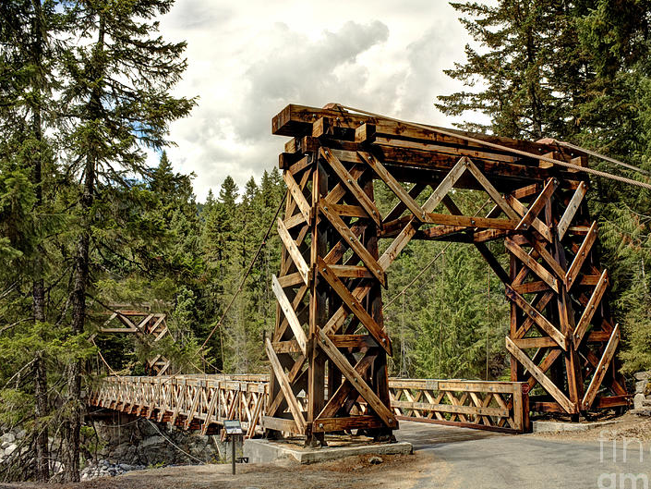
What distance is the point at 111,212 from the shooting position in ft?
47.4

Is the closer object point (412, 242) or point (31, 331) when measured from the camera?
point (31, 331)

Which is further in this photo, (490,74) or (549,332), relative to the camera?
(490,74)

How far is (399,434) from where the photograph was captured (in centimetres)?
1205

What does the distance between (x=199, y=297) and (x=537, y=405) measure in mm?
41020

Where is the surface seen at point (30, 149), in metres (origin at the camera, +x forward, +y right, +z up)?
(14.86, -7.35, 2.37)

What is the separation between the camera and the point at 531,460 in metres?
7.59

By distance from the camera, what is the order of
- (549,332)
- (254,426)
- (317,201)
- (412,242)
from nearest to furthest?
1. (317,201)
2. (549,332)
3. (254,426)
4. (412,242)

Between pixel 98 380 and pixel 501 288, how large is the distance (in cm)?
2406

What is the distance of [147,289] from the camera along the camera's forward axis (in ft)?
50.4

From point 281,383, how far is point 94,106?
9.65 meters

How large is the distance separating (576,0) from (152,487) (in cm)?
1450

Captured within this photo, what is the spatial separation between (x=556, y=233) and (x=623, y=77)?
5.23 meters

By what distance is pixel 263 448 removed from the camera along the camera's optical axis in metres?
8.83

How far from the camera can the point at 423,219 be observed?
378 inches

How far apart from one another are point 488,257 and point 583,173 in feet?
8.37

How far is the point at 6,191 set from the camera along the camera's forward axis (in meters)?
7.81

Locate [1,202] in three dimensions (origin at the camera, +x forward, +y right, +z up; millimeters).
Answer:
(7689, -4166, 534)

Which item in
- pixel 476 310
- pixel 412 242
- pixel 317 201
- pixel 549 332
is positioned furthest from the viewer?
pixel 412 242

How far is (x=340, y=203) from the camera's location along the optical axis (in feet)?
31.2

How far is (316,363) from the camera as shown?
8342mm

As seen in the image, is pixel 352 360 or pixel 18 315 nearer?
pixel 352 360

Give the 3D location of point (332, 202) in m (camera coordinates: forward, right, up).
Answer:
(8.94, 0.12, 0.64)
